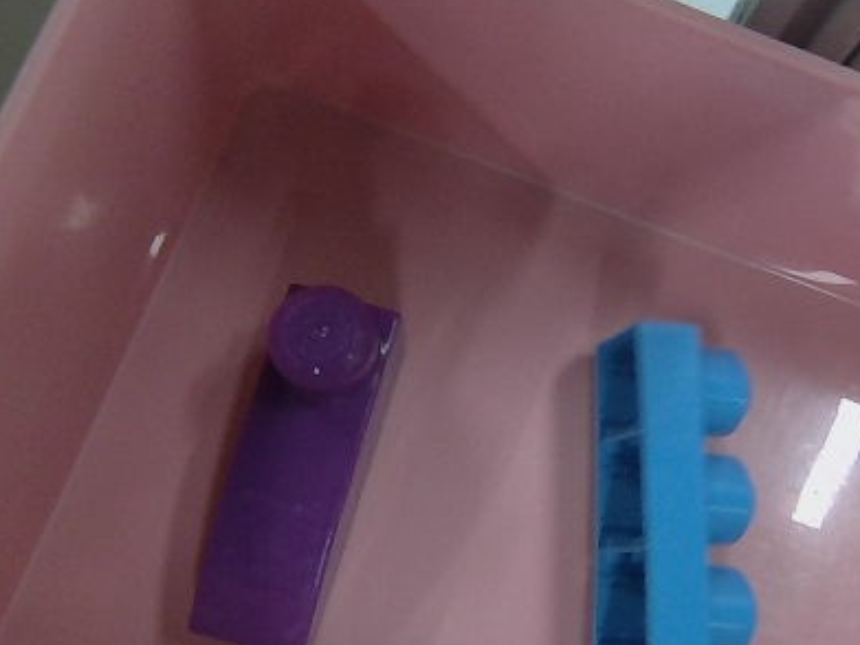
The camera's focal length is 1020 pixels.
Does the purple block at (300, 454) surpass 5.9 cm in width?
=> No.
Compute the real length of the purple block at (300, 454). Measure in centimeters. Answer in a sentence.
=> In real life, the purple block at (300, 454) is about 9.7 cm long.
